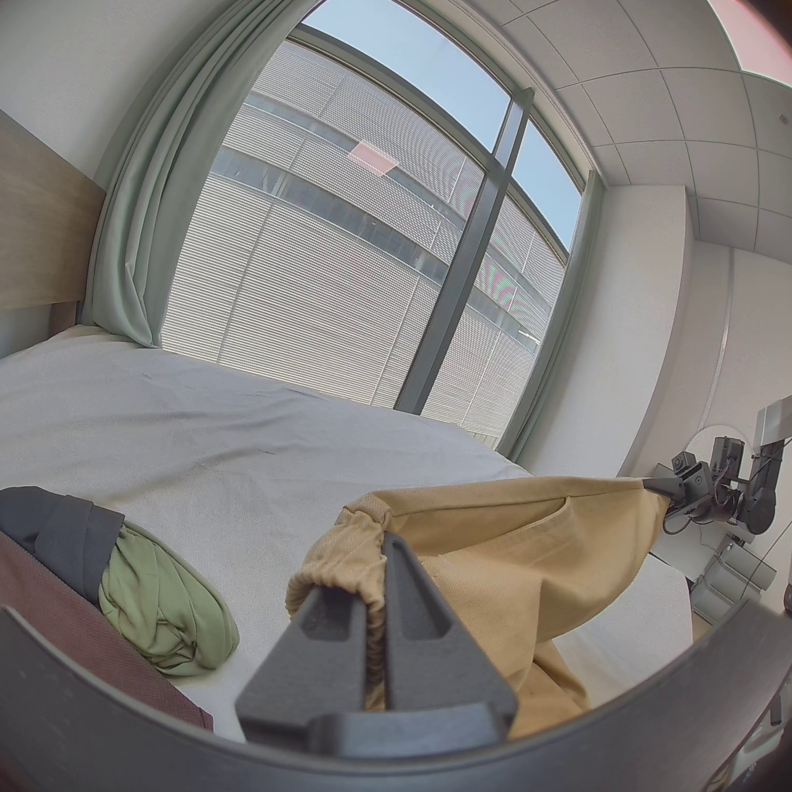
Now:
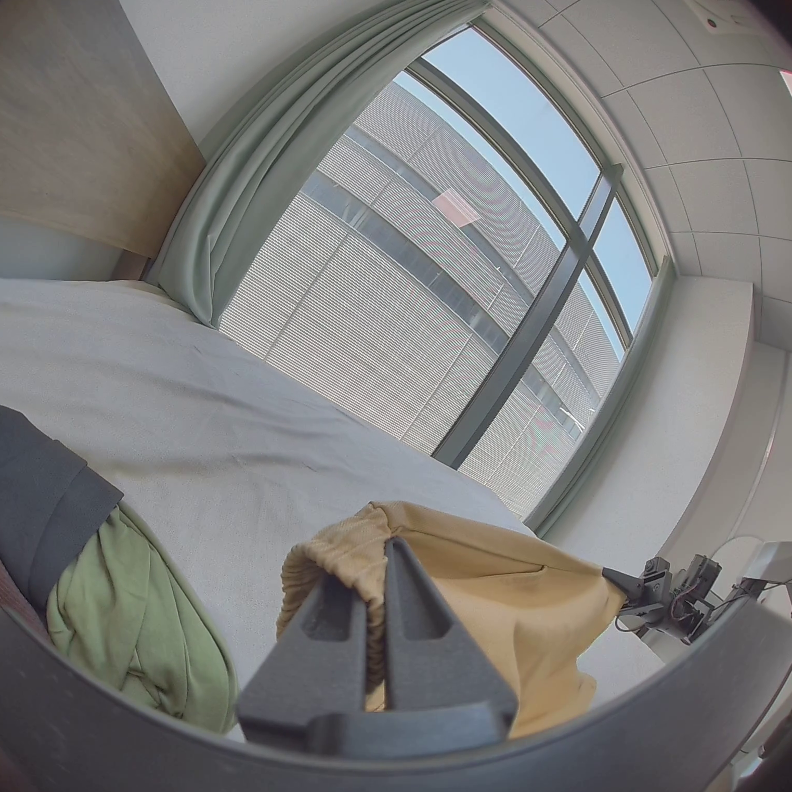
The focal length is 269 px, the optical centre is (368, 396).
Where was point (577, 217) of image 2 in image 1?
[491, 148]
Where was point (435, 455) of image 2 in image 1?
[398, 402]
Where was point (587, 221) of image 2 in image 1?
[502, 150]
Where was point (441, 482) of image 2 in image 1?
[403, 431]
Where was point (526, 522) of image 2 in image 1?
[500, 449]
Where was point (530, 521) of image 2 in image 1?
[504, 444]
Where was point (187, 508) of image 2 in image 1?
[173, 512]
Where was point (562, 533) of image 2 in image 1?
[535, 450]
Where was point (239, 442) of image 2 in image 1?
[201, 449]
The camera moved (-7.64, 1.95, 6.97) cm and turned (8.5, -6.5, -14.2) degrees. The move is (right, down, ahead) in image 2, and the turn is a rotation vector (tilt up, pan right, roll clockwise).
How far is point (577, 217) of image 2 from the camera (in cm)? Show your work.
In image 1: (491, 148)
Lens distortion: too large to triangulate
Depth ≈ 132.8 cm
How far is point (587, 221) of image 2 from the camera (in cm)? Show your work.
In image 1: (502, 150)
Lens distortion: too large to triangulate
Depth ≈ 126.8 cm
